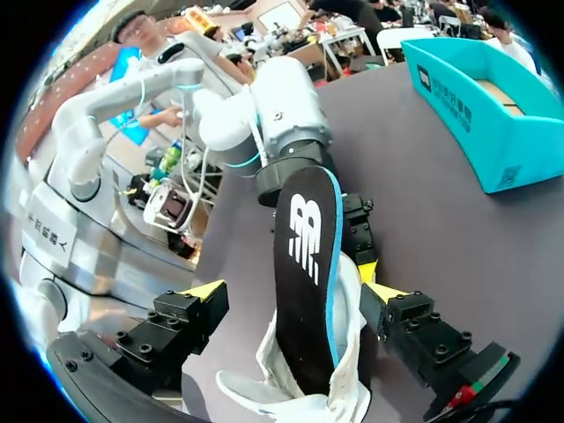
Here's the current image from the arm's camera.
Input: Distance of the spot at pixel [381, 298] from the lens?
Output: 8.1 cm
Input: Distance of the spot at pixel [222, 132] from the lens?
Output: 25.2 cm
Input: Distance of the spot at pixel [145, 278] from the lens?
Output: 49.3 cm
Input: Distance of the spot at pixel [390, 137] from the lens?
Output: 30.4 cm
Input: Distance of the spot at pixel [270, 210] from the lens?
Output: 38.8 cm
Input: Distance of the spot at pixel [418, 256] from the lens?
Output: 19.6 cm
